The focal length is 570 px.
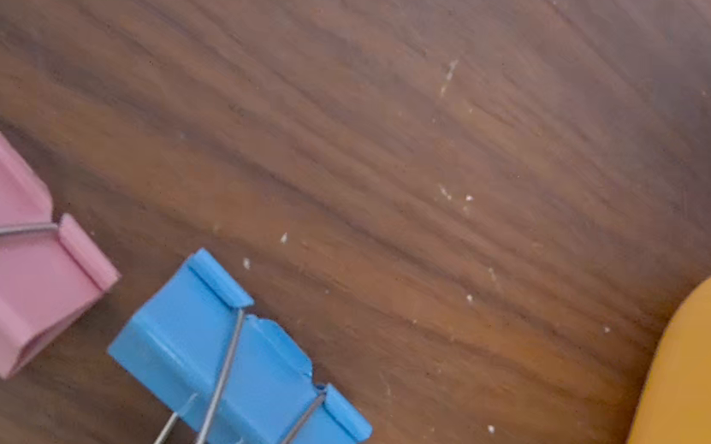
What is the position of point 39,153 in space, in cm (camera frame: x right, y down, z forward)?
(-6.1, -1.1, 11.4)

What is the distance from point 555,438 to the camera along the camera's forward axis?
5.81 inches

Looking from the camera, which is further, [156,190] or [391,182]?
[391,182]

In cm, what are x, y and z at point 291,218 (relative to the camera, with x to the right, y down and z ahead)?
(-1.4, 0.0, 13.1)

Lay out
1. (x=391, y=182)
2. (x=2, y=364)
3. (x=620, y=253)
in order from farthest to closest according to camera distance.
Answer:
(x=620, y=253), (x=391, y=182), (x=2, y=364)

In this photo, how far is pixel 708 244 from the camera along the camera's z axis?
7.10 inches

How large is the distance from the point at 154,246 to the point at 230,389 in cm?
3.4

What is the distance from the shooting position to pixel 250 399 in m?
0.10

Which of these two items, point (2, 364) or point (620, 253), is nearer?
point (2, 364)

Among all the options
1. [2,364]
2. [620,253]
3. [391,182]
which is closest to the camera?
[2,364]

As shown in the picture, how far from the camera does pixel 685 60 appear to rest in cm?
18.7

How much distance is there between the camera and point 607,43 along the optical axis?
0.577 ft

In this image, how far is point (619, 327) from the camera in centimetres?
16.2

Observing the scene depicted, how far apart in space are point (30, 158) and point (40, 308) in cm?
3.2

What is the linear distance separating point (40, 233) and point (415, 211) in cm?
8.2

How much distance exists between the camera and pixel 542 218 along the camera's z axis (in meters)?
0.16

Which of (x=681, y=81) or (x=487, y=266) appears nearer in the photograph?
(x=487, y=266)

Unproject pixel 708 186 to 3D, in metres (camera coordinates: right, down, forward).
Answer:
(0.104, -0.008, 0.184)

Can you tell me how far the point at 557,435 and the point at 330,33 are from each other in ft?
0.36

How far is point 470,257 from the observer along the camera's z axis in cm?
14.7

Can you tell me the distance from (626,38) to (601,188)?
41 millimetres

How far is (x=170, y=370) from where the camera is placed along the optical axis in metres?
0.10

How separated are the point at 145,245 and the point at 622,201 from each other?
0.13 m
